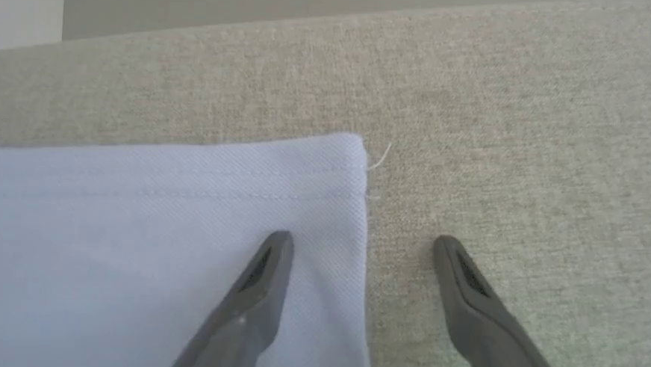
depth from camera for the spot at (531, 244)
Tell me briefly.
11.6cm, roughly.
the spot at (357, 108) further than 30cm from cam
no
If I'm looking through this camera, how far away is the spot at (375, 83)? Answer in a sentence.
The depth is 14.0cm.
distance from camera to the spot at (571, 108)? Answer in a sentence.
The camera is 13.0cm from the spot at (571, 108).
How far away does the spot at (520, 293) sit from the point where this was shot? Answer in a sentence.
The spot at (520, 293) sits about 11.4cm away.
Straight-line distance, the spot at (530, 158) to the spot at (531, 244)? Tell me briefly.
Roughly 3.1cm in a straight line.
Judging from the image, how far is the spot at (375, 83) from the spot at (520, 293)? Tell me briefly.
~9.0cm
